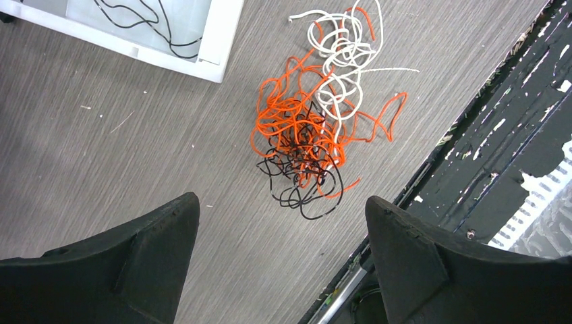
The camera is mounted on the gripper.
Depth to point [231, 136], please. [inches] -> 12.2 in
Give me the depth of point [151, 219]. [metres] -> 0.106 m
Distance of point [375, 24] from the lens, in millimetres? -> 281 mm
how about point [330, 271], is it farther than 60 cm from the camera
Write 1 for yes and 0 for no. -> 0
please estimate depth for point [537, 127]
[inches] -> 11.7 in
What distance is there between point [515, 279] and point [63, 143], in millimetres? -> 391 mm
